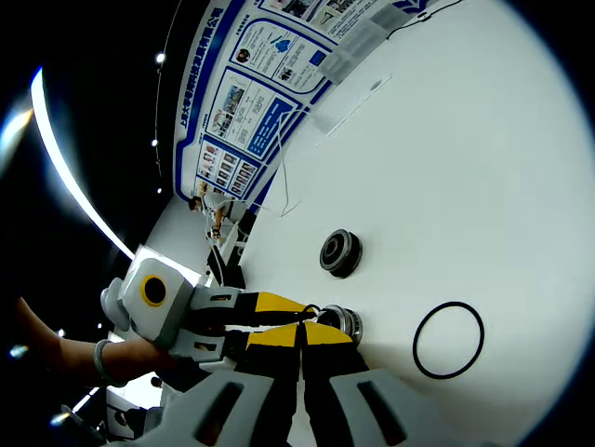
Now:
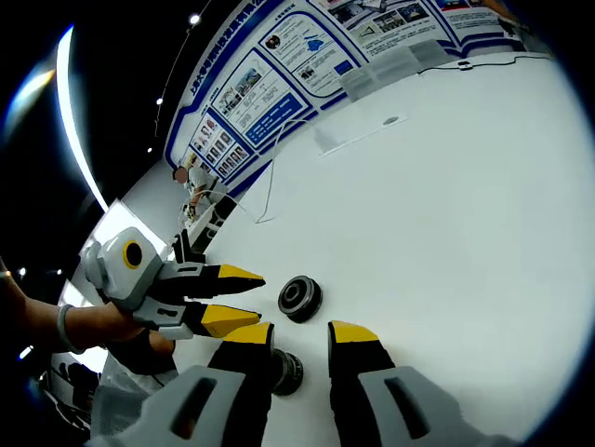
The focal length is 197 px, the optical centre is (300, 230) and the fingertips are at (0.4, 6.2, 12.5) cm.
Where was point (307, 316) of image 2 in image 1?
[350, 268]
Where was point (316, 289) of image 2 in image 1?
[354, 239]
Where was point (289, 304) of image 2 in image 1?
[330, 259]
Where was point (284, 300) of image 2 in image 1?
[325, 256]
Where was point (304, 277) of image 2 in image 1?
[341, 230]
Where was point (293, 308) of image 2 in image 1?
[334, 262]
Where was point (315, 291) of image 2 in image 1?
[353, 242]
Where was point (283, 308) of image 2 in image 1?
[324, 265]
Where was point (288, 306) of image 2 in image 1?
[329, 262]
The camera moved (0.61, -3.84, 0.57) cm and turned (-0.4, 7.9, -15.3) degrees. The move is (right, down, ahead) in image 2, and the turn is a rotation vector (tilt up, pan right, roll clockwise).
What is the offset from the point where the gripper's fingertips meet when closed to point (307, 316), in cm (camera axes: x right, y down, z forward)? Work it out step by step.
Same point in image 1: (350, 268)
Lens distortion: too large to triangulate
Depth by eye: about 16.6 cm
Right of the camera: about 0.6 cm
Down from the camera: about 7.8 cm
Offset = (right, down, depth) - fingertips = (0.6, 7.8, 16.6) - (0.4, 6.2, 12.5) = (0.2, 1.6, 4.1) cm
Between the fingers? no
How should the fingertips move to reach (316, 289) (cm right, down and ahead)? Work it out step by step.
Same point in image 1: (354, 239)
Lens distortion: small
Corrected for the turn = (354, 239) rotated by (0.4, -7.9, 15.3) degrees = (322, 247)
Shift in y = 247 - 289 = -42 px
Pixels from centre = 247 - 230 = 17 px
Depth = (focal length * move down - pixels from centre * move ahead) / shift = (197 * (-3.84) - 17 * 0.57) / (-42) = (-756.48 - 9.69) / (-42) = -766.17 / (-42) = 18.2 cm
Right of the camera: about 1.5 cm
Down from the camera: about 5.6 cm
Offset = (right, down, depth) - fingertips = (1.5, 5.6, 18.2) - (0.4, 6.2, 12.5) = (1.1, -0.6, 5.7) cm
Between the fingers? no
